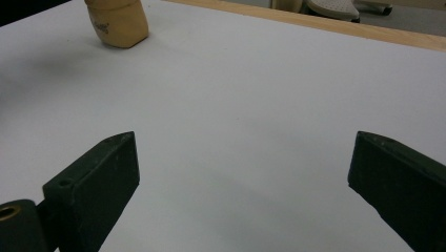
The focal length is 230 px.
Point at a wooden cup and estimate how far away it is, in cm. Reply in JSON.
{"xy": [116, 20], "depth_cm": 31.6}
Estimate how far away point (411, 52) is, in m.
0.294
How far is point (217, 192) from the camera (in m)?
0.178
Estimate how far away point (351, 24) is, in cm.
39.6
